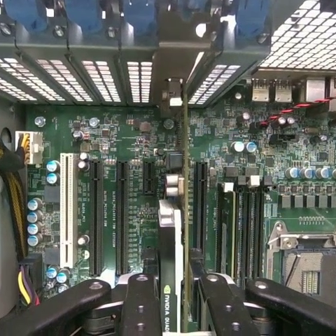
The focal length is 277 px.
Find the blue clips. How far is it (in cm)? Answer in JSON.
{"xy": [84, 15], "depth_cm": 9.9}
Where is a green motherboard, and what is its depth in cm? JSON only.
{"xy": [140, 140], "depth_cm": 22.0}
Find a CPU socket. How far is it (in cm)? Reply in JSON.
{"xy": [308, 263], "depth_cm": 22.8}
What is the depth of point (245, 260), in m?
0.225
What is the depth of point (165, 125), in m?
0.220
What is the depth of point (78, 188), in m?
0.216
